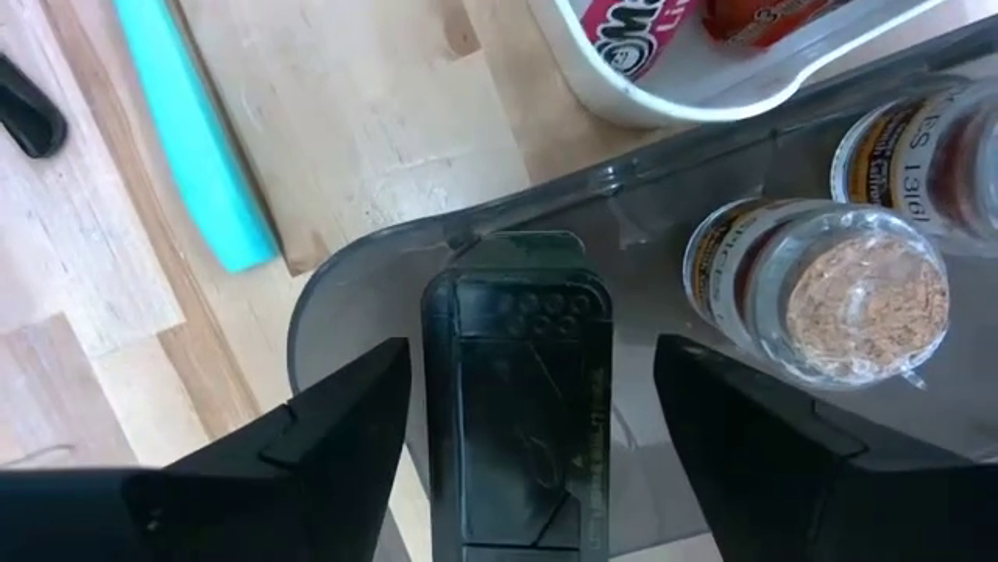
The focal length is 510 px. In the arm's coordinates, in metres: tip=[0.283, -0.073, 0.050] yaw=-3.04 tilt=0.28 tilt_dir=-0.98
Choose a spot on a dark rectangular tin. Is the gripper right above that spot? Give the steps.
Dark rectangular tin: pixel (515, 409)
Going straight down, the gripper lands at: (545, 364)
Gap right in the picture: about -0.004 m
Gap up in the picture: about -0.001 m
Picture right, in the arm's axes = (cos(yaw), sin(yaw)) = (cos(-3.04), sin(-3.04)) = (-0.995, -0.101)
Picture up, in the arm's axes = (-sin(yaw), cos(yaw)) = (0.101, -0.995)
Move = gap right * picture right + gap up * picture up = -0.004 * (-0.995, -0.101) + (-0.001) * (0.101, -0.995) = (0.004, 0.001) m
Target = tip + move = (0.283, -0.073) + (0.004, 0.001) = (0.287, -0.072) m
Length of the move = sqrt(0.004^2 + 0.001^2) = 0.004 m
Lined up (within 0.02 m)? 0.004 < 0.02, so yes
